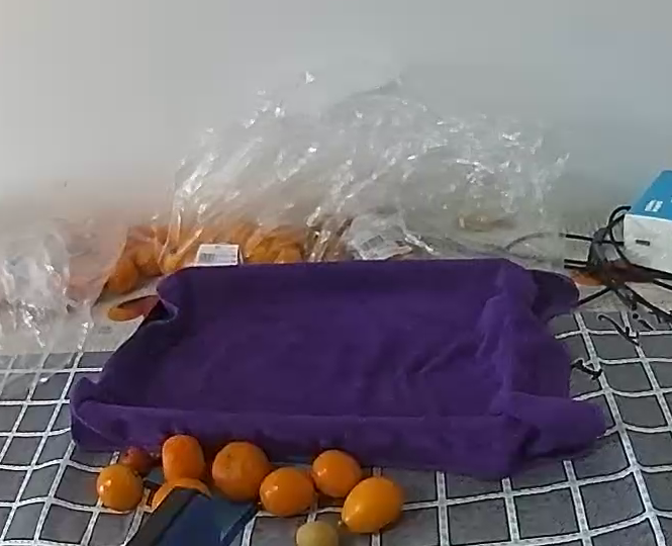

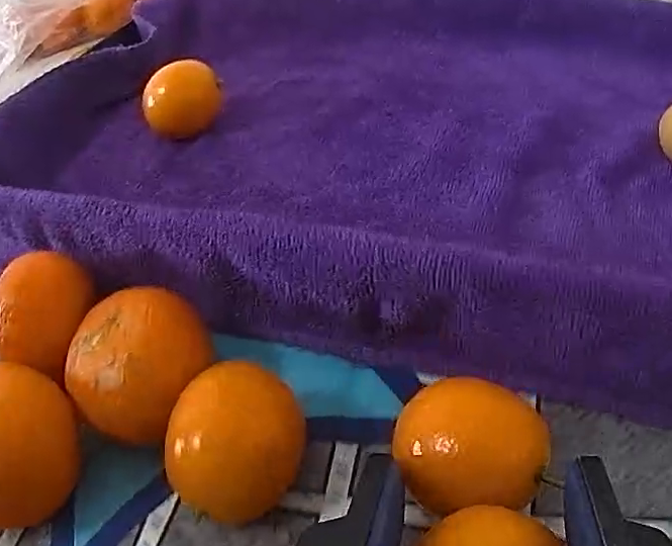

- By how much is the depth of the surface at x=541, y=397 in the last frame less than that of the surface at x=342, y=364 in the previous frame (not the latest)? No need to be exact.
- 36 cm.
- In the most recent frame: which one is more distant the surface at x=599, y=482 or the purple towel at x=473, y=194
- The purple towel at x=473, y=194.
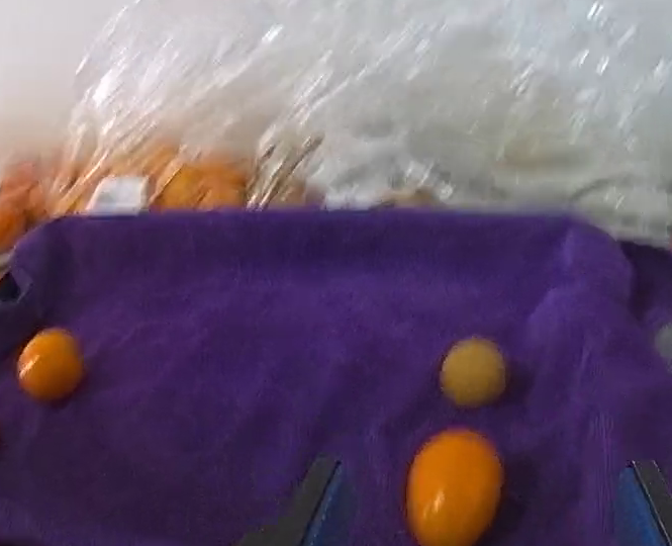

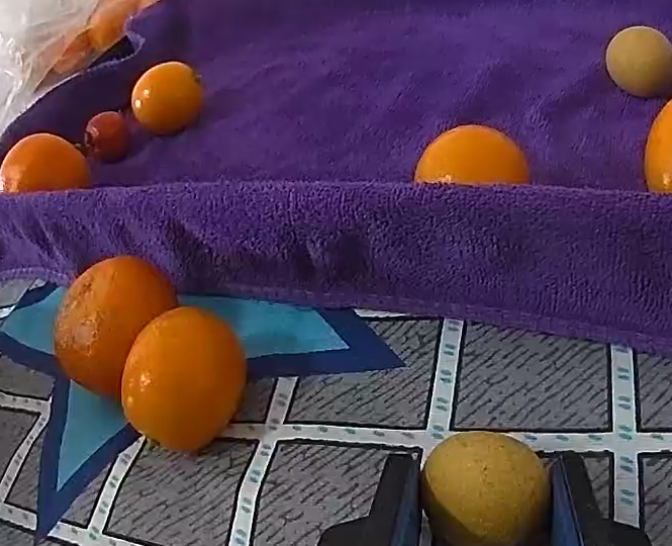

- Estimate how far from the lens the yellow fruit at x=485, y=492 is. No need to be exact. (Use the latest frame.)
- 10 cm.
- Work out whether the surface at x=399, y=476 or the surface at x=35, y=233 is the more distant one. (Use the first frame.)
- The surface at x=35, y=233.
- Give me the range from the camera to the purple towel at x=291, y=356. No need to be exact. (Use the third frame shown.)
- 29 cm.
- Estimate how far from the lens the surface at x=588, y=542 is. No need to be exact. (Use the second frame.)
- 8 cm.
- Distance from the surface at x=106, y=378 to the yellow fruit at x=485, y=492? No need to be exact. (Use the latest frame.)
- 11 cm.
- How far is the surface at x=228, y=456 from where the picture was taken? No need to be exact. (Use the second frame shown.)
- 13 cm.
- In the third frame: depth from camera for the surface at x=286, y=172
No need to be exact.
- 38 cm.
